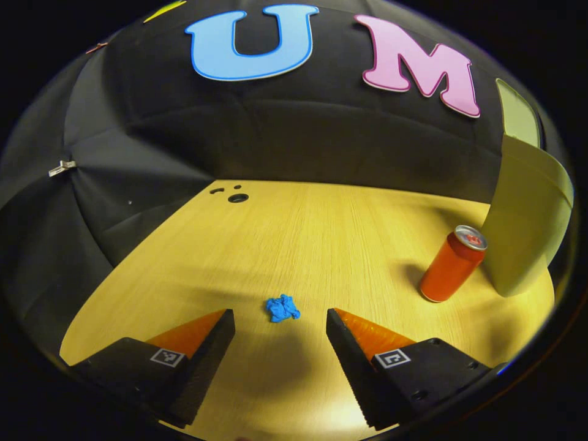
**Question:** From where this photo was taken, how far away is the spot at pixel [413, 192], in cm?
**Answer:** 49.8 centimeters

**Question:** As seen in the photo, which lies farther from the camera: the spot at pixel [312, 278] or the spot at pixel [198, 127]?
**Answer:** The spot at pixel [198, 127]

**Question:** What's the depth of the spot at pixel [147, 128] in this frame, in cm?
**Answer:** 38.5 centimeters

